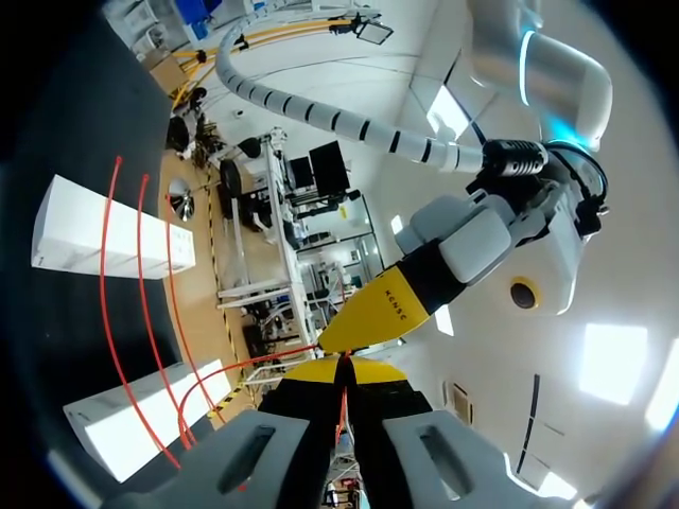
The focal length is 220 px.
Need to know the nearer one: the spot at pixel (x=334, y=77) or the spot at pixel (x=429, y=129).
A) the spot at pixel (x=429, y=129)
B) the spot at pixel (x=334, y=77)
B

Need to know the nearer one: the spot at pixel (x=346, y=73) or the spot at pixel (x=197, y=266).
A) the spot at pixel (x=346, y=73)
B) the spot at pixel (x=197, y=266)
B

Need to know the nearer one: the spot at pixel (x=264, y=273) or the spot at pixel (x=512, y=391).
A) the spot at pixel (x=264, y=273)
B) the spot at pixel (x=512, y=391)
B

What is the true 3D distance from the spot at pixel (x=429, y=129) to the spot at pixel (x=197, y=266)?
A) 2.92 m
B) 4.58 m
A

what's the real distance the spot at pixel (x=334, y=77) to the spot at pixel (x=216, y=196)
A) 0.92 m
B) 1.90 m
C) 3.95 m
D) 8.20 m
B

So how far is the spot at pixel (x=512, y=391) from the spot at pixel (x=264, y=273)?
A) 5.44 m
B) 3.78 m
B

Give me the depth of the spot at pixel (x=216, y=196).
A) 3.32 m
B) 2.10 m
B

